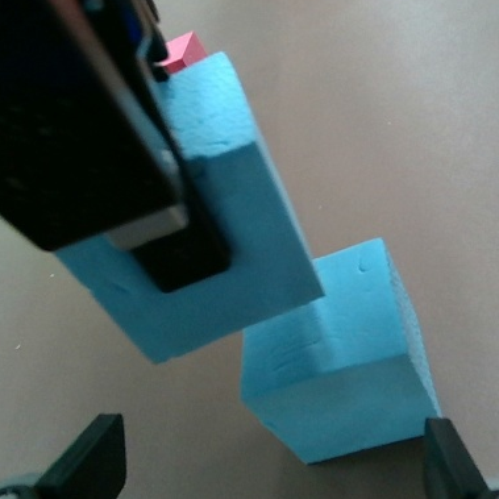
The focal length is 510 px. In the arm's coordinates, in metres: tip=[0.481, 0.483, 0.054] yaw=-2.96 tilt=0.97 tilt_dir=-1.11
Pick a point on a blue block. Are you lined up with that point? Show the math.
Blue block: pixel (337, 379)
Going straight down, the gripper lands at: (279, 428)
Offset right in the image ≈ 0.018 m
Offset up in the image ≈ 0.018 m
Image right, in the arm's axes = (cos(yaw), sin(yaw)) = (cos(-2.96), sin(-2.96)) = (-0.984, -0.181)
Image up, in the arm's axes = (-sin(yaw), cos(yaw)) = (0.181, -0.984)
Move = offset right · image right + offset up · image up = 0.018 · (-0.984, -0.181) + 0.018 · (0.181, -0.984) = (-0.014, -0.021) m
New position = tip + move = (0.481, 0.483) + (-0.014, -0.021) = (0.467, 0.462) m
Distance to move = √((-0.014)² + (-0.021)²) = 0.025 m
Lined up (within 0.02 m)? 0.025 ≥ 0.02, so no
